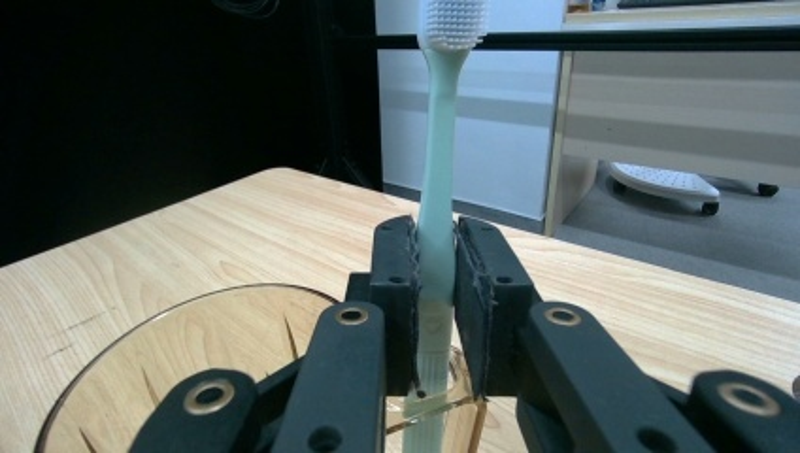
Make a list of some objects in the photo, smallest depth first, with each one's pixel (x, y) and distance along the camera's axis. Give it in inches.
- clear amber glass cup: [255, 331]; 5.6 in
- white desk: [716, 114]; 41.7 in
- white office chair base: [655, 182]; 62.8 in

